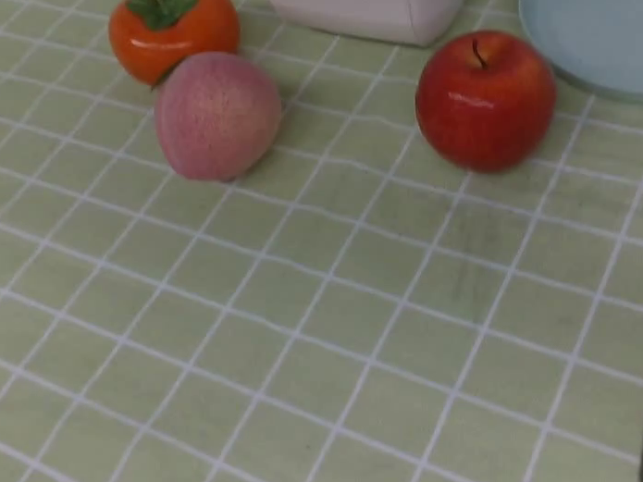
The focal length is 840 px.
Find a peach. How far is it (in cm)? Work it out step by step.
Pixel: (216, 115)
Edge pixels: (218, 52), (218, 180)
Size in the image = 180 - 52 = 128 px
True size: about 7.8 cm
Depth = focal length * true size / size in the image = 840 * 7.8 / 128 = 51.2 cm
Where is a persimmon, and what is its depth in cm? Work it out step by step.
Pixel: (175, 22)
Edge pixels: (113, 51), (232, 2)
Size in the image = sqrt((232 - 113)^2 + (51 - 2)^2) = 129 px
True size: about 8.8 cm
Depth = focal length * true size / size in the image = 840 * 8.8 / 129 = 57.3 cm
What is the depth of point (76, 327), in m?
0.50
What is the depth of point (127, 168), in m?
0.57
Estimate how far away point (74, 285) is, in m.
0.52
